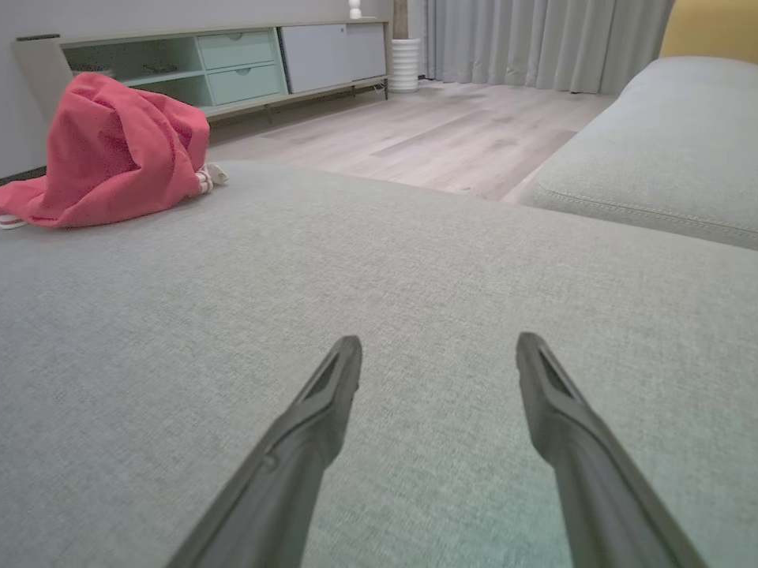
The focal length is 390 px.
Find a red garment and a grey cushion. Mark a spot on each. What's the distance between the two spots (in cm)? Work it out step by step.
Red garment: pixel (128, 136), depth ≈ 32.3 cm
Grey cushion: pixel (132, 336), depth ≈ 21.9 cm
Offset across the image ≈ 18.7 cm
Depth offset = 32.3 − 21.9 = 10.4 cm
Total distance = √(offset across the image² + depth offset²) = √(18.7² + 10.4²) = 21.4 cm
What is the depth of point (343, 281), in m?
0.250
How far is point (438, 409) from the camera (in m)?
0.171
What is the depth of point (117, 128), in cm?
32.6
